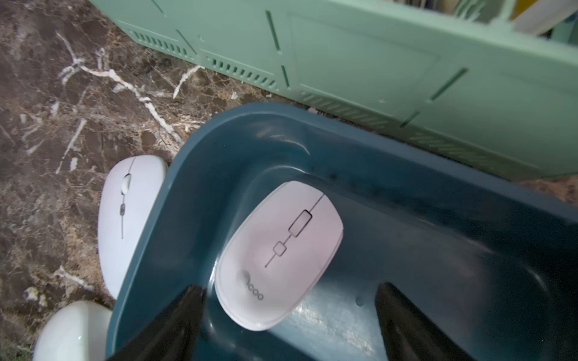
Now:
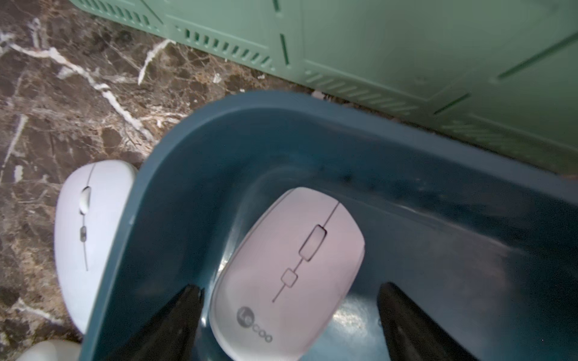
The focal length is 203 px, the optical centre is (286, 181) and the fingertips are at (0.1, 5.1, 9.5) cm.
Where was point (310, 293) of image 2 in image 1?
[296, 262]
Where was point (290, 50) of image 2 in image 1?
[289, 76]
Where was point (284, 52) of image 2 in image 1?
[285, 78]
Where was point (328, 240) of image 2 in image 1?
[313, 222]
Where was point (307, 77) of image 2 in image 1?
[303, 96]
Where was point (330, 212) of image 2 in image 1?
[315, 201]
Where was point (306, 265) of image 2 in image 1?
[294, 240]
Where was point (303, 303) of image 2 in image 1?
[290, 269]
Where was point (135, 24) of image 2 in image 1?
[175, 53]
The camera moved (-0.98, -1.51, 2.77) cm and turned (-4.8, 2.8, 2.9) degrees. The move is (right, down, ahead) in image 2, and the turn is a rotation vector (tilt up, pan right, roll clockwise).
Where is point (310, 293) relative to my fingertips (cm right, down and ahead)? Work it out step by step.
Match in image 1: (296, 262)
Lens distortion: small
Without the rotation = (296, 262) rotated by (4.8, -2.8, -2.9) degrees = (289, 242)
Shift in y = 242 - 293 = -51 px
Pixels from centre = 242 - 181 = 61 px
Depth = (focal length * move down - pixels from centre * move ahead) / shift = (203 * (-1.51) - 61 * 2.77) / (-51) = (-306.53 - 168.97) / (-51) = -475.5 / (-51) = 9.3 cm
Right of the camera ~ 1.1 cm
Down from the camera ~ 4.8 cm
Offset = (right, down, depth) - fingertips = (1.1, 4.8, 9.3) - (0.1, 5.1, 9.5) = (1.0, -0.3, -0.2) cm
Is that point where the fingertips would close? yes
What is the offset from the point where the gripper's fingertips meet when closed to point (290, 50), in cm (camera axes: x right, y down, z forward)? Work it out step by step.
Match in image 1: (289, 76)
Lens distortion: small
Without the rotation = (289, 76) rotated by (4.8, -2.8, -2.9) degrees = (273, 54)
Shift in x = 273 - 290 = -17 px
Pixels from centre = 273 - 286 = -13 px
Depth = (focal length * move right - pixels from centre * move ahead) / shift = (203 * (-0.98) - (-13) * 2.77) / (-17) = (-198.94 - (-36.01)) / (-17) = -162.93 / (-17) = 9.6 cm
Right of the camera ~ 0.2 cm
Down from the camera ~ -5.8 cm
Offset = (right, down, depth) - fingertips = (0.2, -5.8, 9.6) - (0.1, 5.1, 9.5) = (0.1, -10.9, 0.1) cm
Is that point where the fingertips would close? no
